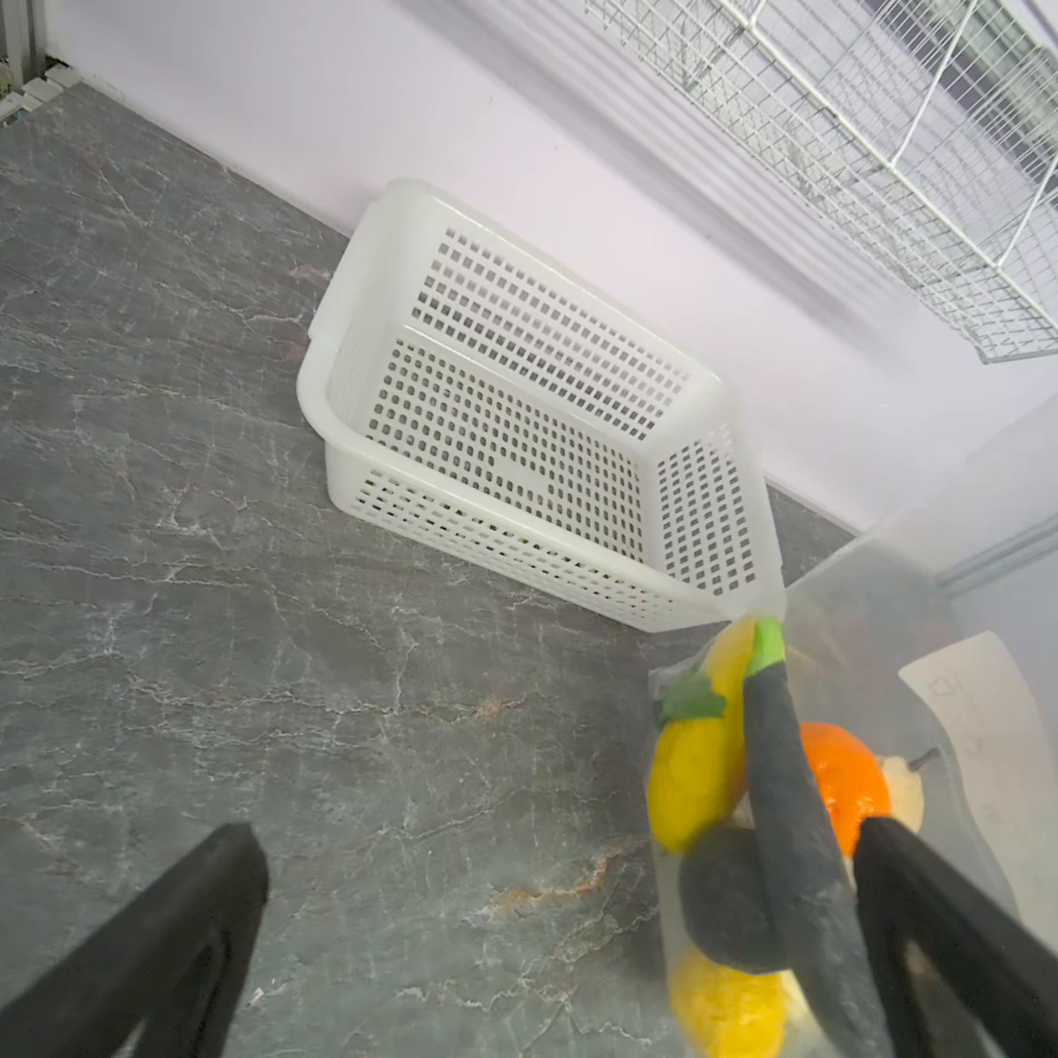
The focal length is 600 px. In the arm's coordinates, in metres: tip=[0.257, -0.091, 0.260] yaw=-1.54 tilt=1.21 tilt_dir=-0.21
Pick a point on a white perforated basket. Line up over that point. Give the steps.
White perforated basket: pixel (531, 438)
Where the gripper would land: (230, 975)
Gap right in the picture ≈ 0.136 m
Gap up in the picture ≈ 0.363 m
Picture right, in the arm's axes = (cos(yaw), sin(yaw)) = (cos(-1.54), sin(-1.54)) = (0.031, -1.000)
Picture up, in the arm's axes = (-sin(yaw), cos(yaw)) = (1.000, 0.031)
Move = gap right × picture right + gap up × picture up = 0.136 × (0.031, -1.000) + 0.363 × (1.000, 0.031) = (0.367, -0.125) m
Target = tip + move = (0.257, -0.091) + (0.367, -0.125) = (0.624, -0.216) m
Distance to move = √(0.367² + (-0.125)²) = 0.388 m
Lined up to begin with (within 0.02 m)? 0.388 ≥ 0.02, so no
